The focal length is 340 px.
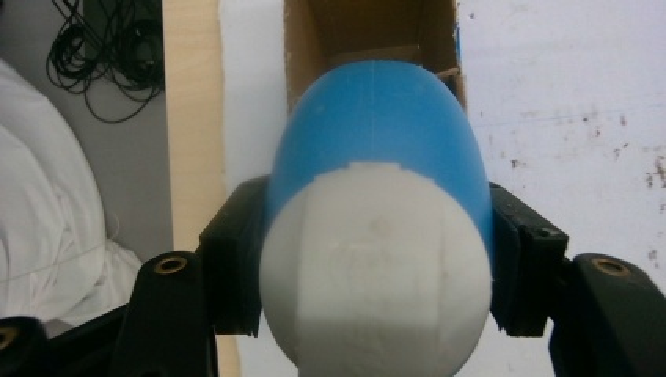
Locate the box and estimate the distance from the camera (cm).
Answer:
(354, 30), 31.4 cm

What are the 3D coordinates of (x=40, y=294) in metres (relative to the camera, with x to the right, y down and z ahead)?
(-0.961, 0.346, 1.108)

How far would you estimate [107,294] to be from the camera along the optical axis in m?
1.130

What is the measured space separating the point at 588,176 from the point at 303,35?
0.950 ft

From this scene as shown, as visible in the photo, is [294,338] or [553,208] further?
[553,208]

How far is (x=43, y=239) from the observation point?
1118 mm

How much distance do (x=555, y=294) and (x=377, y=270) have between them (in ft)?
0.152

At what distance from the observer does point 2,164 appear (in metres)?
1.119

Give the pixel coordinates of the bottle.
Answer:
(377, 157)

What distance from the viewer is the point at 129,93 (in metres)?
1.184

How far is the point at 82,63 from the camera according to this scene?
1210 millimetres

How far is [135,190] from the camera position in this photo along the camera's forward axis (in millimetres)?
1174

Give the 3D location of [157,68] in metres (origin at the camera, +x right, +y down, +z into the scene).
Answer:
(-0.570, -0.392, 1.101)

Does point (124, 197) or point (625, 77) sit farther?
point (124, 197)

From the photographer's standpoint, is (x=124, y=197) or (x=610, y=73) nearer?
(x=610, y=73)

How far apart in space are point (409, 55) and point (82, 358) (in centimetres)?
35.5

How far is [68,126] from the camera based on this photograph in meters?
1.209

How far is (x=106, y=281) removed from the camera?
1.132 metres

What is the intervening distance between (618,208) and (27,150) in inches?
60.57
